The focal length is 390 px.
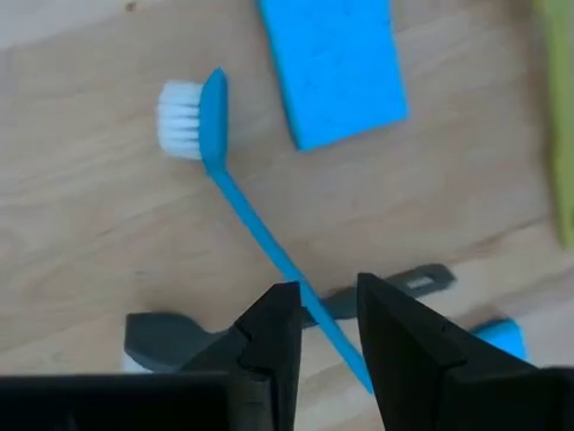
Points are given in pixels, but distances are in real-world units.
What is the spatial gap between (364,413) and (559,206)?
19.3 centimetres

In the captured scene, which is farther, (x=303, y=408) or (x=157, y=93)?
(x=303, y=408)

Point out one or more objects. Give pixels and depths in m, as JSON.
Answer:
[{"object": "blue brush", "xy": [217, 143], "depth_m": 0.172}, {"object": "blue sponge", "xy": [335, 60], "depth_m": 0.192}, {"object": "grey brush", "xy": [172, 338], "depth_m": 0.206}]

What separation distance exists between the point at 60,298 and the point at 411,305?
0.200 m

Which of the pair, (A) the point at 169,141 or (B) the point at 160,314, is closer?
(A) the point at 169,141

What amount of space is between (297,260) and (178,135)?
102mm

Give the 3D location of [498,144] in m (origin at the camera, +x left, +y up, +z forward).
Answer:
(-0.130, 0.044, 0.236)

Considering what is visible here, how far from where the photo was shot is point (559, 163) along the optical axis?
0.788 ft

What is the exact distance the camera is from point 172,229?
0.213 metres

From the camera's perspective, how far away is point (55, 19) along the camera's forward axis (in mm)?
178

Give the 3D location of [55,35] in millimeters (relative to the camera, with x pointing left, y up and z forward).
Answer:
(108, 84, 180)

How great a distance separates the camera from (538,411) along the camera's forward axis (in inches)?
1.50

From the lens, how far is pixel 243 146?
209mm

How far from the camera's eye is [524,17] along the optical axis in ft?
0.718

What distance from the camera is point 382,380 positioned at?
8.4 cm

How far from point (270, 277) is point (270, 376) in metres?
0.175

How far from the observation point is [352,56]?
0.631ft

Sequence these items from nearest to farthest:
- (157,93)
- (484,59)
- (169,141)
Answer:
(169,141) → (157,93) → (484,59)
